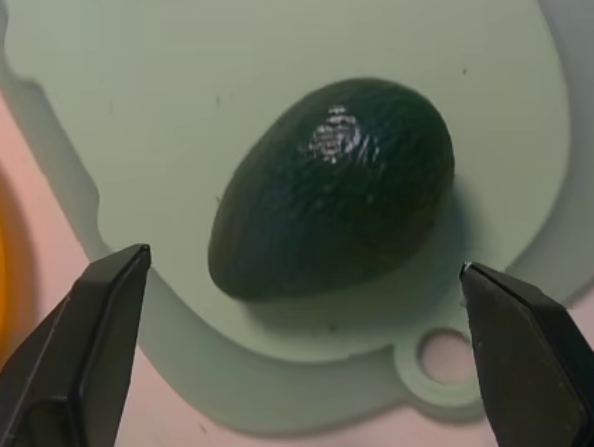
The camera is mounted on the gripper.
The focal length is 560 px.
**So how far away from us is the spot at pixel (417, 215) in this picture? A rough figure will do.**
15 cm

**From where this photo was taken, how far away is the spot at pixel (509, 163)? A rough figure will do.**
18 cm

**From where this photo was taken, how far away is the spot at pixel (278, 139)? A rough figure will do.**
15 cm

